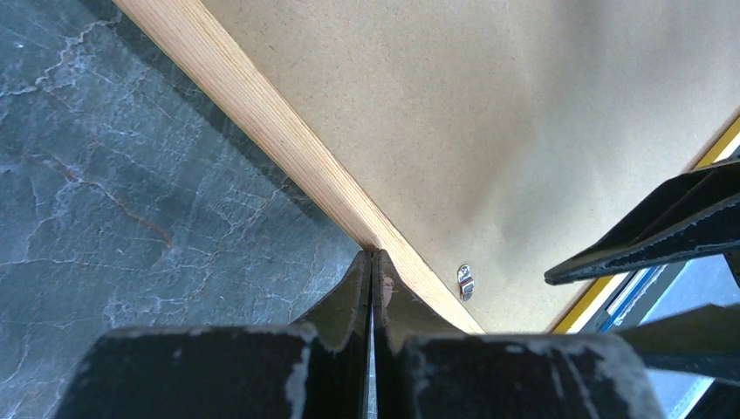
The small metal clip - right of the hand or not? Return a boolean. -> True
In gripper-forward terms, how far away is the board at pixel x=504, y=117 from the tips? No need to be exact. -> Approximately 2 inches.
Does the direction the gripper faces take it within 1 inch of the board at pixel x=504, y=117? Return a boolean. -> False
